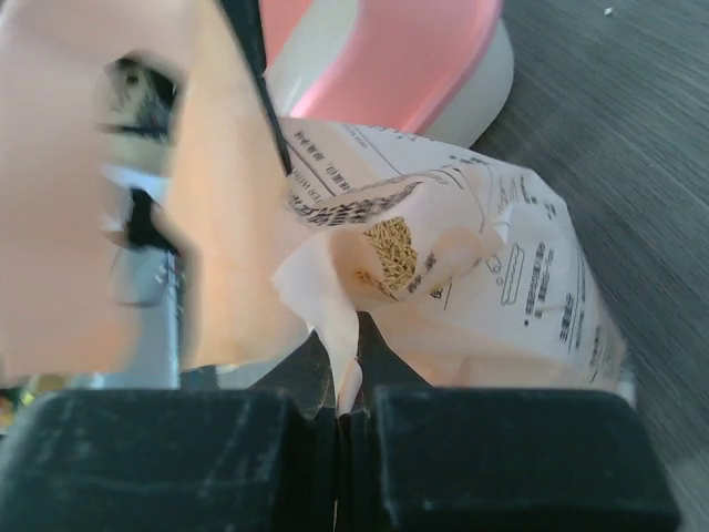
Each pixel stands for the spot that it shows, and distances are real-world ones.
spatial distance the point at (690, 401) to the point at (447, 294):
6.1 inches
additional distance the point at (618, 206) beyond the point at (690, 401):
1.8 inches
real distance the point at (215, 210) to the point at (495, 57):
9.7 inches
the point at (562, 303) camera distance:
6.7 inches
